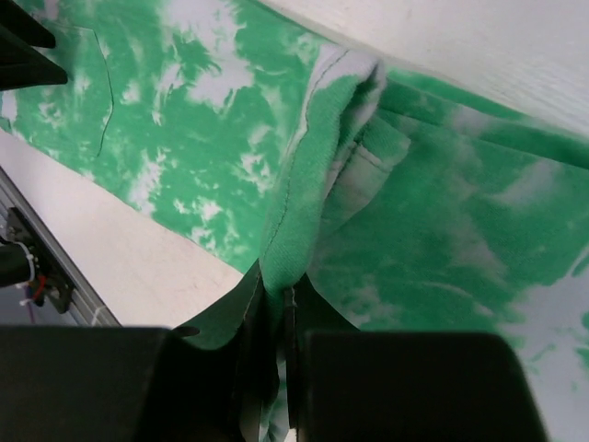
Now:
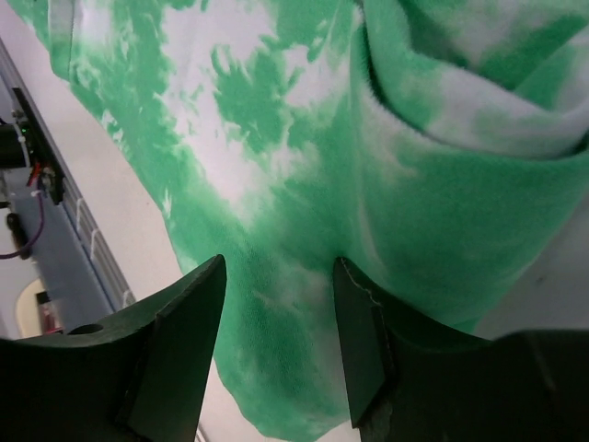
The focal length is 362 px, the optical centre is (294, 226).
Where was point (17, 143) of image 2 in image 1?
[22, 261]
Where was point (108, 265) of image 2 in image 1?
hidden
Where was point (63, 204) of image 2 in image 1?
[70, 313]
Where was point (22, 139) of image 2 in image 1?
[30, 257]
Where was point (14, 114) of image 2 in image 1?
[11, 231]
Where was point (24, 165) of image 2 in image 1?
[27, 279]
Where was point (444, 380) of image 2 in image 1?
on the gripper
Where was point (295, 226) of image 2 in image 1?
hidden
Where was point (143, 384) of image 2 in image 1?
on the gripper
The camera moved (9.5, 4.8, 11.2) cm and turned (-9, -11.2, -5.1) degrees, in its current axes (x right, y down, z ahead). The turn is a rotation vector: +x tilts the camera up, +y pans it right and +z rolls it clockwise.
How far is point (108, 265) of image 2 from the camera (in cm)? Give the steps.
Same point in image 1: hidden, so can't triangulate
Estimated depth ≈ 41.8 cm
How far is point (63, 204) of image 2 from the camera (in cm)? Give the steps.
Same point in image 1: (70, 313)
Lens distortion: small
Without the rotation = (70, 313) rotated by (9, 11.2, 5.1) degrees = (158, 234)
Disparity in x = 158 - 63 = 95 px
Pixels from centre = 158 - 294 = -136 px
Depth = (focal length × move right - pixels from centre × move ahead) / disparity = (362 × 9.5 - (-136) × 11.2) / 95 = (3439 - (-1523.2)) / 95 = 4962.2 / 95 = 52.2 cm
